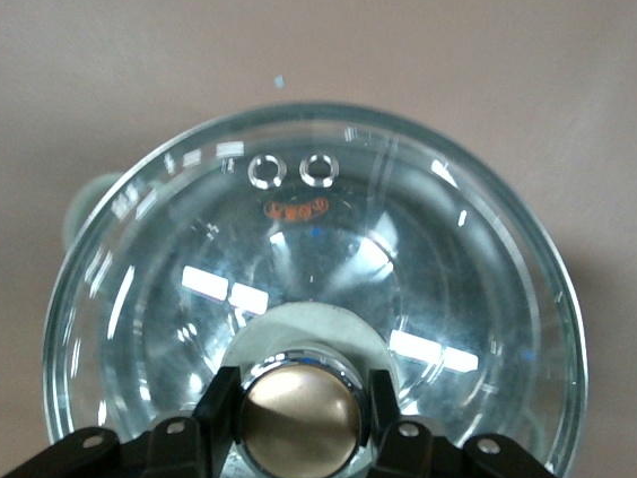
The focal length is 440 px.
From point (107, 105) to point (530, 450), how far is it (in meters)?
0.353

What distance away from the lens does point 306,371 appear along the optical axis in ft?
0.435

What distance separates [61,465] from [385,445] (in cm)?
7.5

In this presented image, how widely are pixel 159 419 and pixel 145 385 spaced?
0.060 ft

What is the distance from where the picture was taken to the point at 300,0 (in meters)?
0.324

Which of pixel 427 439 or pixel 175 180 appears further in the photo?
pixel 175 180

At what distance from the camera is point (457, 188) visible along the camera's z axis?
0.168 metres

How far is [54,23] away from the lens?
1.082 ft

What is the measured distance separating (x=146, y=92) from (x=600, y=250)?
0.385m

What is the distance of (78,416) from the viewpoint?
0.183m

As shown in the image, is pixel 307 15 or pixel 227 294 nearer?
pixel 227 294

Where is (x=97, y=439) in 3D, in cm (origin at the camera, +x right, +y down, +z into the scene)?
(-5.5, 5.0, 10.9)

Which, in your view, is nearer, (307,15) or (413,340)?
(413,340)

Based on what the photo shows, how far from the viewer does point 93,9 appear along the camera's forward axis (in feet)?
1.076

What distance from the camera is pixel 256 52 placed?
331mm

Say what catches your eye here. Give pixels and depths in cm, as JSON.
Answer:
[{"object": "copper-coloured knob", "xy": [302, 420], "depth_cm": 13.4}, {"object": "lid", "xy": [339, 249], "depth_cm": 18.6}]

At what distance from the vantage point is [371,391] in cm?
14.7

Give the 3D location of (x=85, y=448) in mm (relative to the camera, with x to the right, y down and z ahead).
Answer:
(-56, 50, 105)
